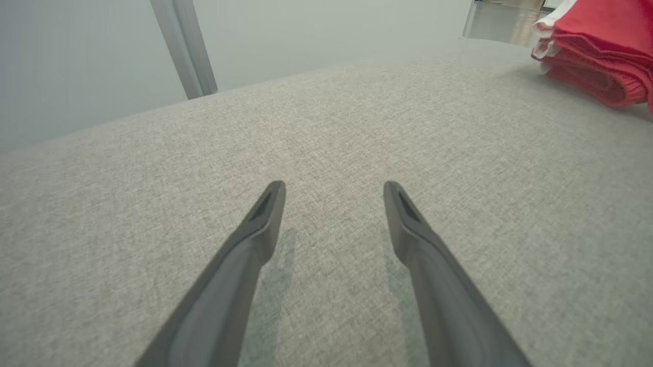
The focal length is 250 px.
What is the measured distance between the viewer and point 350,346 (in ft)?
0.28

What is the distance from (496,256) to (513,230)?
0.02m

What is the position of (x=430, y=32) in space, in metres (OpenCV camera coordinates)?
(0.380, -0.517, 0.892)

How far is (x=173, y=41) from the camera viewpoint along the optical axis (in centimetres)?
48.2

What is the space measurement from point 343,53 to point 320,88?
54.2 cm

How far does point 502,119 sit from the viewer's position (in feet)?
0.67

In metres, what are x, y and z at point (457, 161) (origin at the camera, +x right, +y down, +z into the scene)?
(0.085, -0.008, 0.160)

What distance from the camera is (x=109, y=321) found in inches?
3.55

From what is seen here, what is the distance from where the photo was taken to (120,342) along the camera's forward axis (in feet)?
0.28

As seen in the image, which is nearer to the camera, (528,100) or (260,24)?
(528,100)

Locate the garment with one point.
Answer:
[602,51]

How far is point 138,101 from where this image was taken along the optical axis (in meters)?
0.50

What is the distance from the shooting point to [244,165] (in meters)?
0.16

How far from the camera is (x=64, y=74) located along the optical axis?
40.5 cm

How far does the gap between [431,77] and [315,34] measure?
1.559 ft

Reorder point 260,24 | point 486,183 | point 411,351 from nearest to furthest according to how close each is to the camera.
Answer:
1. point 411,351
2. point 486,183
3. point 260,24

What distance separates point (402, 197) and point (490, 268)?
5.6 cm

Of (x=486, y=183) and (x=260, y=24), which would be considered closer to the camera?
(x=486, y=183)
